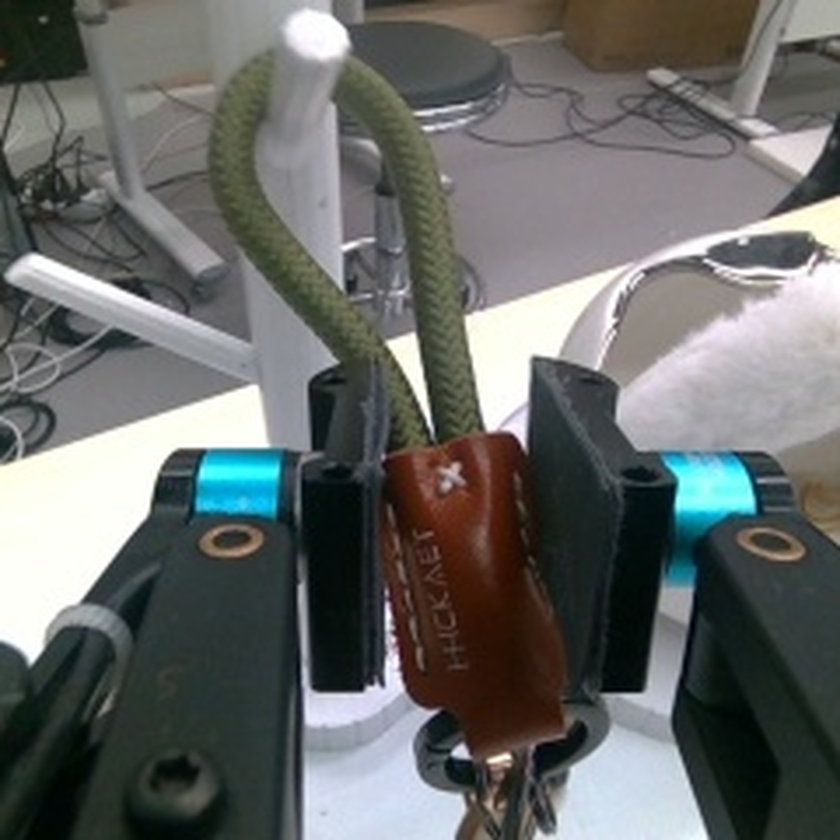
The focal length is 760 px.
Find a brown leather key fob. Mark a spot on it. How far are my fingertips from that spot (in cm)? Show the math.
Where the fingertips would meet: at (458, 463), depth ≈ 11.2 cm
Brown leather key fob: at (477, 638), depth ≈ 9.4 cm
Ahead = object depth - fingertip depth = 9.4 - 11.2 = -1.8 cm
Right of the fingertips ≈ 0.1 cm
Down from the fingertips ≈ 2.1 cm
Distance = sqrt(ahead^2 + right^2 + down^2) = sqrt((-1.8)^2 + 0.1^2 + 2.1^2) = 2.8 cm
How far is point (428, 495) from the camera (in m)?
0.099
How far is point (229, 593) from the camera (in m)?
0.067
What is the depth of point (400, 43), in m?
1.023
